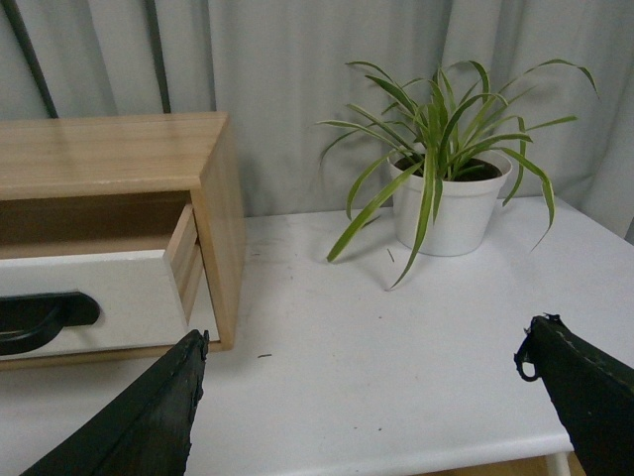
what is distance of the cabinet at (213, 198) to the camera 41.6 cm
am i right that the surface at (542, 245) is further from camera than the surface at (179, 359) Yep
Calculate the distance from the surface at (64, 283) to the surface at (114, 303). 3.5 cm
Depth comparison between the surface at (480, 191) and the surface at (64, 283): which is farther? The surface at (480, 191)
What's the front-to-back distance from the surface at (114, 303) to the surface at (52, 121), relative to the camera? 27.9 cm
Depth estimate for the surface at (434, 267), please. 61.7 cm
Now find how far the cabinet at (213, 198) is from the surface at (52, 121). 33.1 cm
